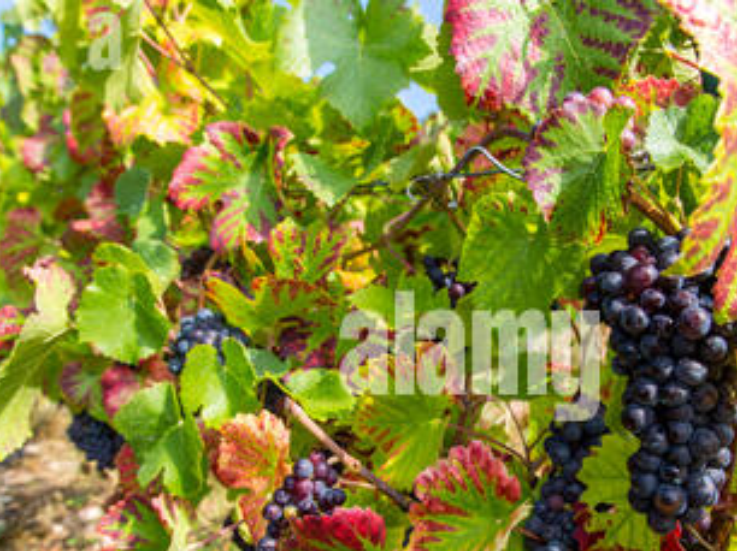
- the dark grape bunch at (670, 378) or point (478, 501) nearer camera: dark grape bunch at (670, 378)
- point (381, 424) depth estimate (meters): 0.453
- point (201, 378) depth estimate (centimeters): 47.1
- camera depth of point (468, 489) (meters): 0.386
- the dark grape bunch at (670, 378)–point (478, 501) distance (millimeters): 125
